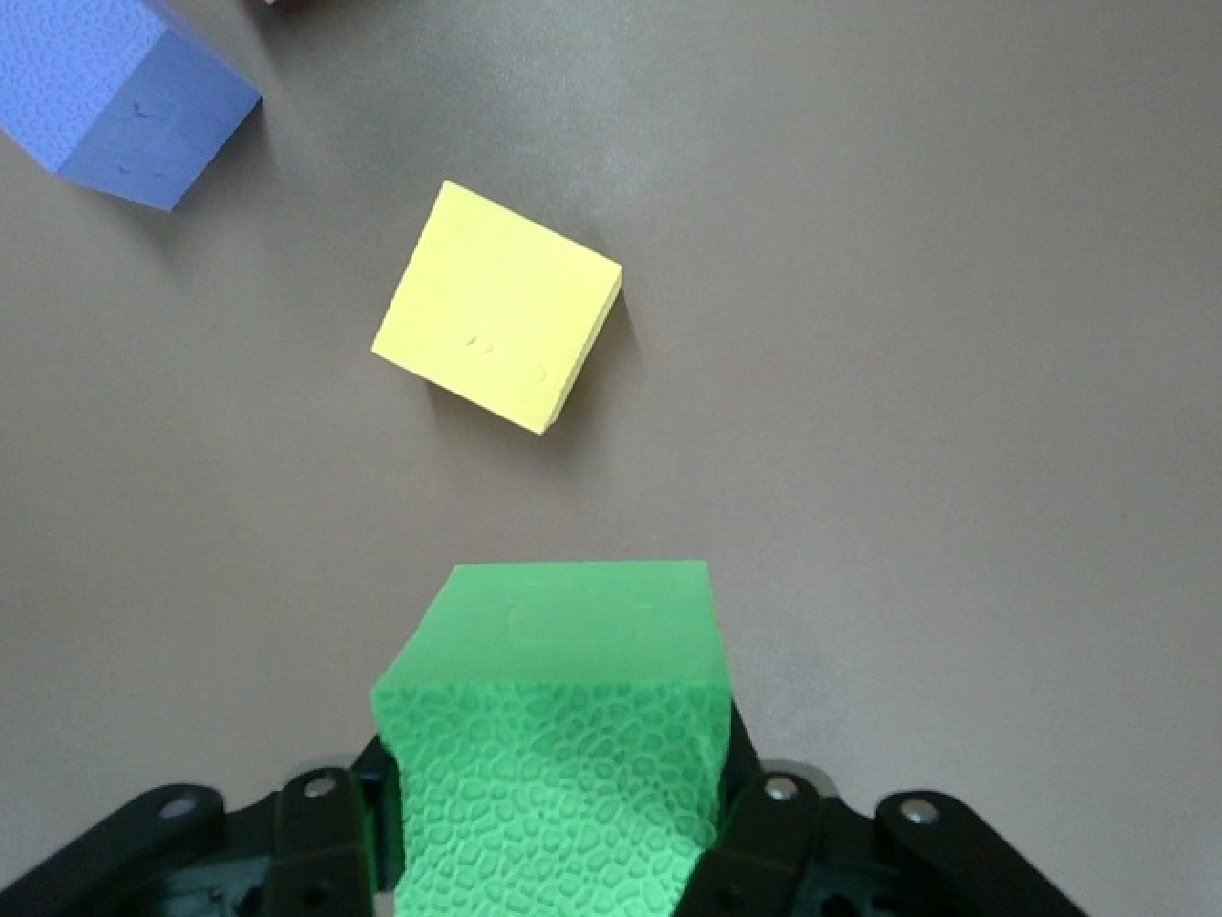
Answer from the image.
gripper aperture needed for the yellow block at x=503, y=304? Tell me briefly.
It's about 6.3 centimetres across.
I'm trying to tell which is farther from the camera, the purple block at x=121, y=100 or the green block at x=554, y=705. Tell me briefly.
I think the purple block.
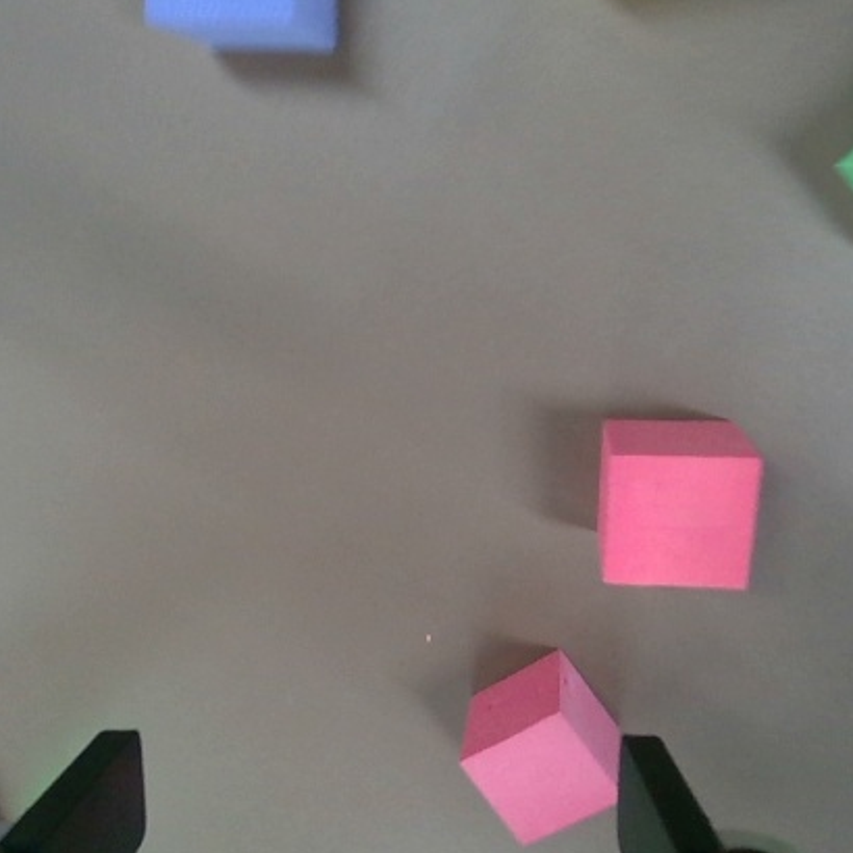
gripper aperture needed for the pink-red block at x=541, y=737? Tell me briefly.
It's about 8.1 centimetres across.
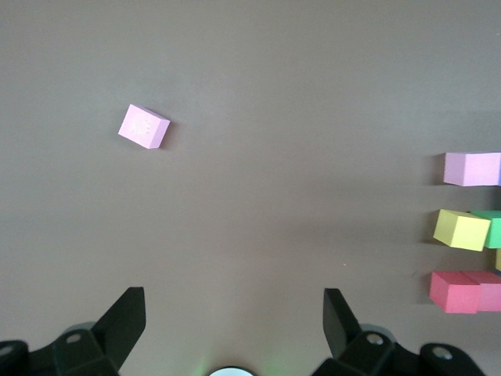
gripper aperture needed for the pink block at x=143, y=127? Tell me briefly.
It's about 7.7 centimetres across.
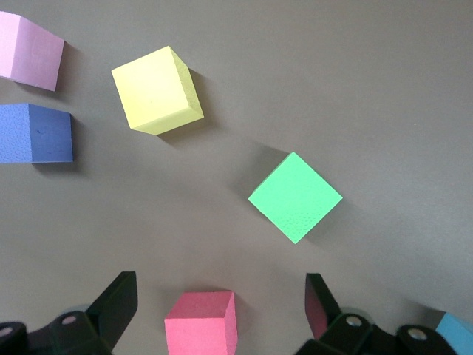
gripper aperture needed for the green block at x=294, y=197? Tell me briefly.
It's about 6.0 centimetres across.
